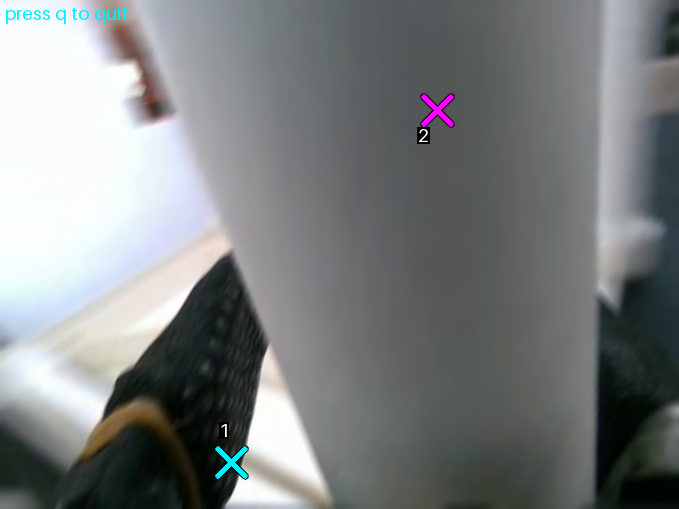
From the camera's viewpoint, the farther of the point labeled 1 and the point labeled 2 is the point labeled 1.
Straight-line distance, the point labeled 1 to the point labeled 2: 5.6 cm.
